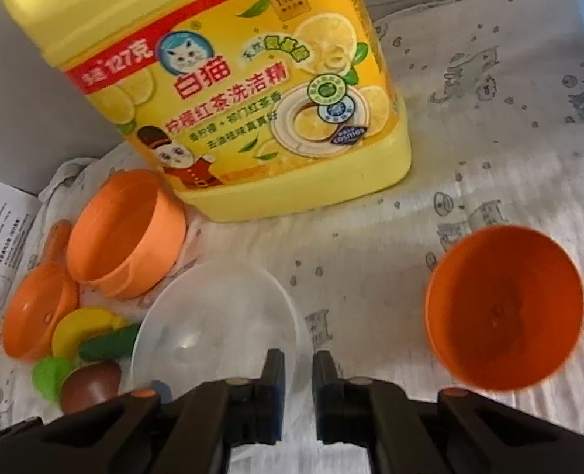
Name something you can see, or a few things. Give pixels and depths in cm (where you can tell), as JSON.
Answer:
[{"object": "orange bowl", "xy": [504, 305], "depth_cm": 17.5}, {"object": "clear bowl", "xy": [218, 322]}]

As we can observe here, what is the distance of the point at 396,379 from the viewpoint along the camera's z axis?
18.9 cm

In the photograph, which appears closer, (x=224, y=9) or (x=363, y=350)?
(x=224, y=9)

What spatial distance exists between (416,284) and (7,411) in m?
0.35

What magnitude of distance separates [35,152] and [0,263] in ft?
0.47

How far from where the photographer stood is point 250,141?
0.21m

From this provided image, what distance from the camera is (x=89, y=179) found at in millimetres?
395

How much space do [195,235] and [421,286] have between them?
16.1 centimetres

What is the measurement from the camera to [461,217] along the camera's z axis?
0.21m

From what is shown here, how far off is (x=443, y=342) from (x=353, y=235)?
3.55 inches

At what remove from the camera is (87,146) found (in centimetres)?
43.7

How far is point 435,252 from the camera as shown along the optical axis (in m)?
0.21

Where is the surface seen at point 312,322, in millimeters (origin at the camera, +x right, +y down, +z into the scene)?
(11, 45, 224)

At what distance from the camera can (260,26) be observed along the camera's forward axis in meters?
0.16

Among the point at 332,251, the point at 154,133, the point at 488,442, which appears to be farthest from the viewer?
the point at 332,251

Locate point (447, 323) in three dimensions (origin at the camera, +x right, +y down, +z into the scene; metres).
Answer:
(0.064, 0.035, 0.170)

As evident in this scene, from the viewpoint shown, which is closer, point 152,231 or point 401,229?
point 401,229

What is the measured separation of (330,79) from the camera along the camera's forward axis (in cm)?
18.5
